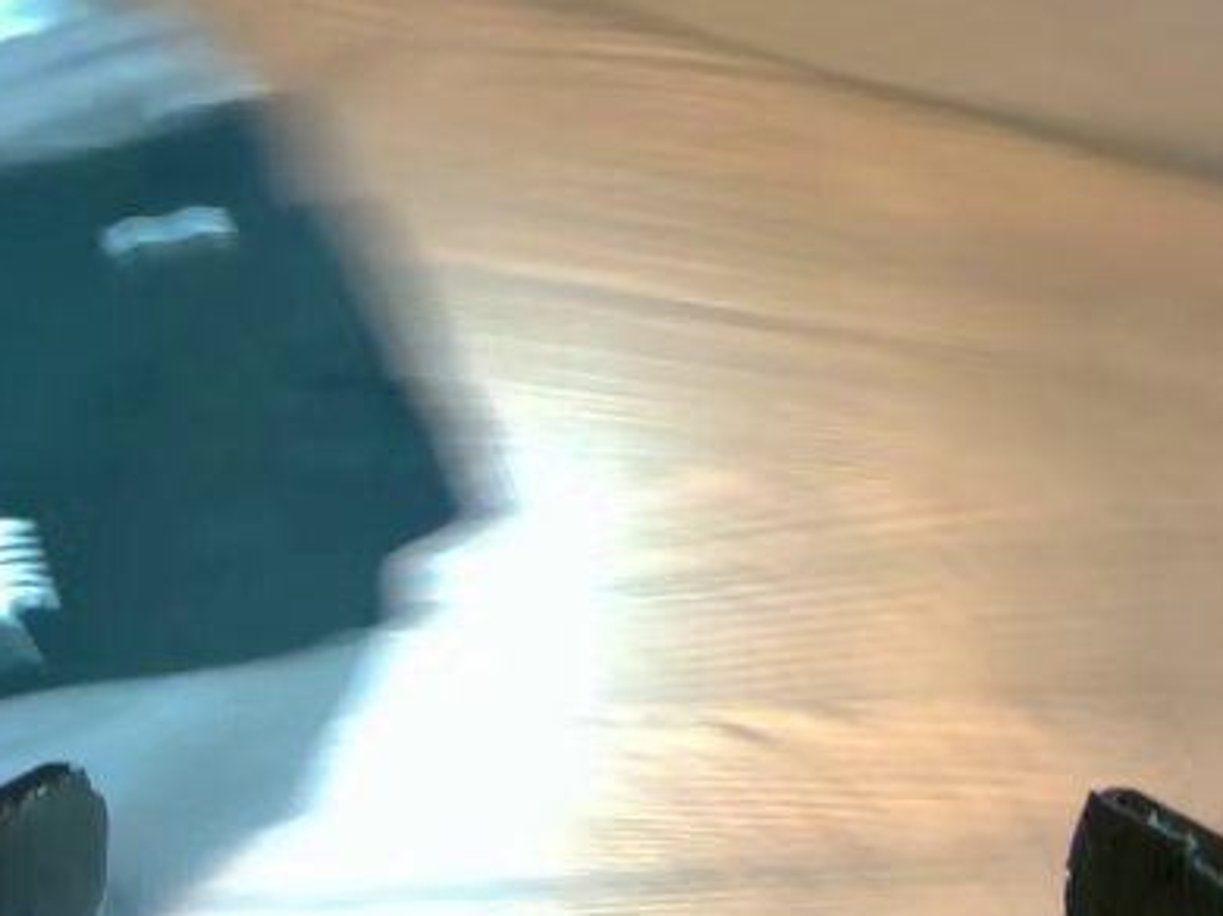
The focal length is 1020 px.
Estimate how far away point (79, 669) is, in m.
0.29
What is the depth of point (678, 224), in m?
0.55
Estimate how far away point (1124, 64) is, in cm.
59.4
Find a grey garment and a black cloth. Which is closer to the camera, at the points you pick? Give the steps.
Grey garment: pixel (195, 745), depth ≈ 34.0 cm
Black cloth: pixel (155, 399), depth ≈ 30.5 cm
Comparison: 30.5 < 34.0
Closer: black cloth
